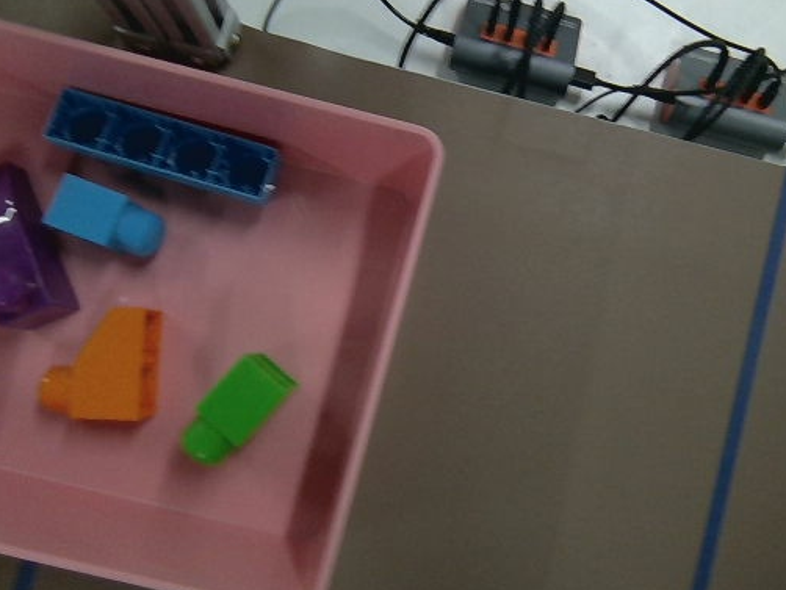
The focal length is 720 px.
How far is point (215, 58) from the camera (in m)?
0.44
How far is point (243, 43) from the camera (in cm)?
45.6
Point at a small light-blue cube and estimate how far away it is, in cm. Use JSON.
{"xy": [86, 210], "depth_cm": 41.0}
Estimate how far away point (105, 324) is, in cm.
40.6
